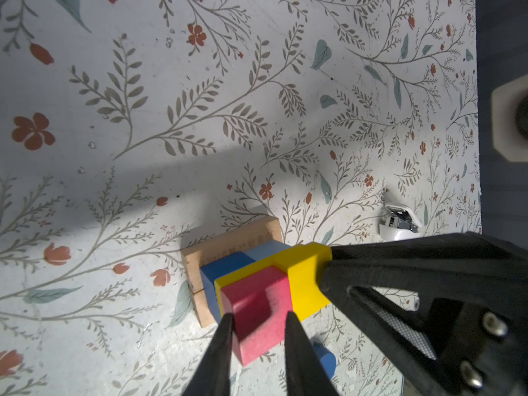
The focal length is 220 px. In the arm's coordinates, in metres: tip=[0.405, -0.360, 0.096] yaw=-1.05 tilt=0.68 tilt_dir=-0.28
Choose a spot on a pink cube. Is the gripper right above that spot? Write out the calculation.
Pink cube: at (251, 301)
Where the gripper would land: (254, 323)
Gap right in the image ≈ 0.000 m
Gap up in the image ≈ 0.009 m
Image right, in the arm's axes = (cos(yaw), sin(yaw)) = (cos(-1.05), sin(-1.05)) = (0.498, -0.867)
Image up, in the arm's axes = (-sin(yaw), cos(yaw)) = (0.867, 0.498)
Move = gap right · image right + gap up · image up = 0.000 · (0.498, -0.867) + 0.009 · (0.867, 0.498) = (0.008, 0.004) m
New position = tip + move = (0.405, -0.360) + (0.008, 0.004) = (0.413, -0.356) m
Distance to move = √(0.008² + 0.004²) = 0.009 m
Lined up (within 0.02 m)? 0.009 < 0.02, so yes
